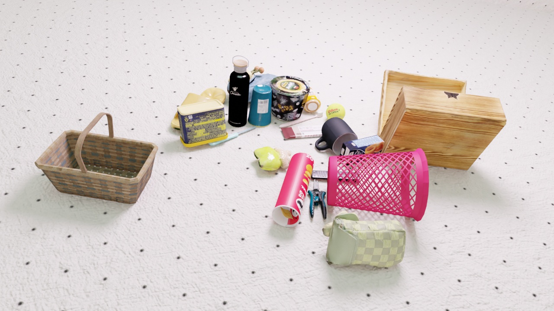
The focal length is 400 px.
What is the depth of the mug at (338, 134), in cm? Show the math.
Edge pixels: (318, 150), (347, 124)
Physical span across the view: about 12.0 cm
Span in the image = sqrt((347 - 318)^2 + (150 - 124)^2) = 39 px
Depth = focal length * physical span / span in the image = 400 * 12.0 / 39 = 123.1 cm
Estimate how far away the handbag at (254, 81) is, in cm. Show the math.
Edge pixels: (228, 92), (260, 66)
Physical span across the view: about 14.4 cm
Span in the image = sqrt((260 - 228)^2 + (92 - 66)^2) = 41 px
Depth = focal length * physical span / span in the image = 400 * 14.4 / 41 = 140.5 cm
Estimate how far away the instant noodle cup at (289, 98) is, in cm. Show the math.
Edge pixels: (289, 76), (289, 121)
Physical span across the view: about 15.1 cm
Span in the image = 121 - 76 = 45 px
Depth = focal length * physical span / span in the image = 400 * 15.1 / 45 = 134.2 cm
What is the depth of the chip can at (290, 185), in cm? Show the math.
Edge pixels: (303, 152), (283, 226)
Physical span across the view: about 19.8 cm
Span in the image = sqrt((303 - 283)^2 + (226 - 152)^2) = 77 px
Depth = focal length * physical span / span in the image = 400 * 19.8 / 77 = 102.9 cm
